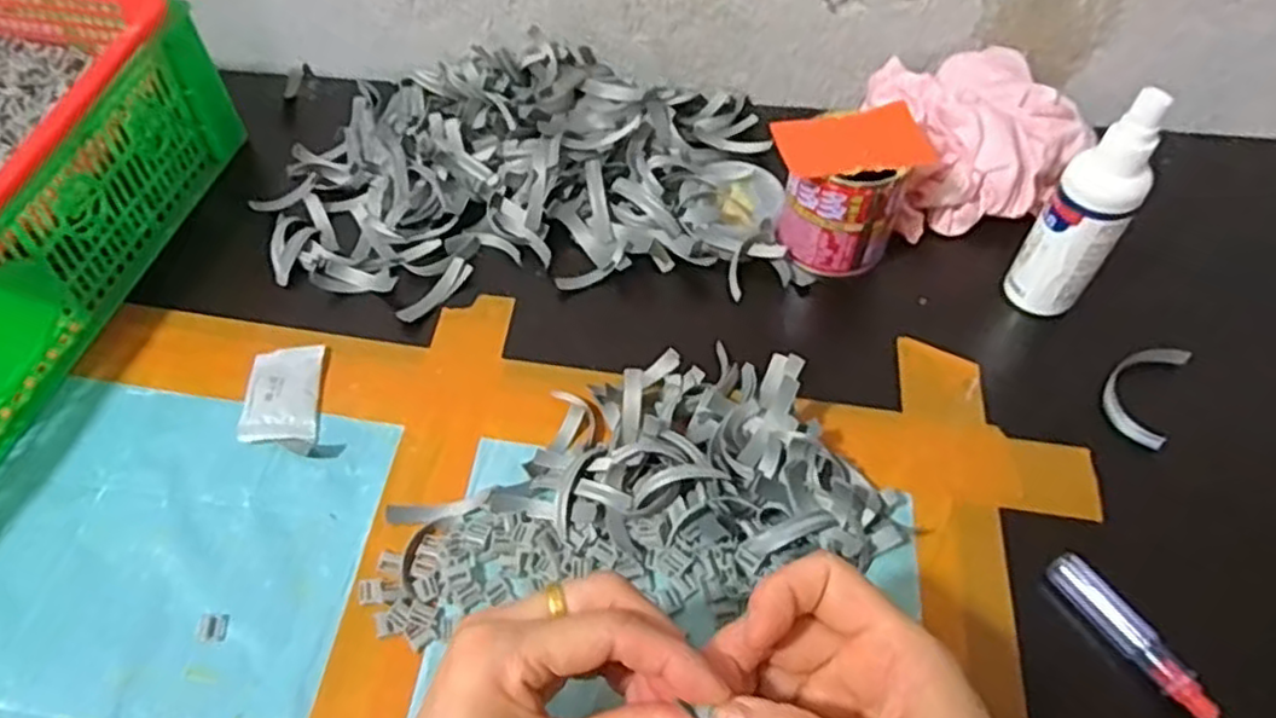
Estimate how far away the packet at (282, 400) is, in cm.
44.6
